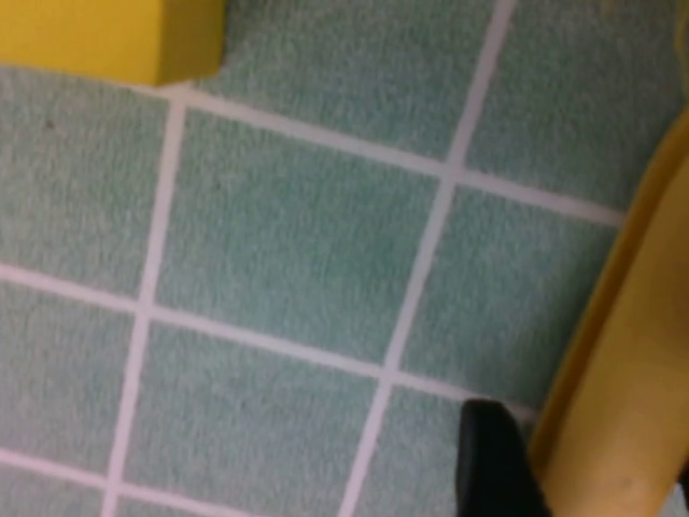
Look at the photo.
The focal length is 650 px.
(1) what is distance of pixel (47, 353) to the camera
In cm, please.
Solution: 12.7 centimeters
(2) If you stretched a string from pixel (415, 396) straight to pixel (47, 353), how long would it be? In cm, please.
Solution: 7.1 centimeters
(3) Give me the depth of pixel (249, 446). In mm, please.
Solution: 132 millimeters
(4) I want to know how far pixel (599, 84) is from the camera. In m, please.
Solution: 0.107 meters
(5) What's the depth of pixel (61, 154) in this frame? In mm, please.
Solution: 114 millimeters
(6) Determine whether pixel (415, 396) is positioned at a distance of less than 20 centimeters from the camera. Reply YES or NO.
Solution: YES
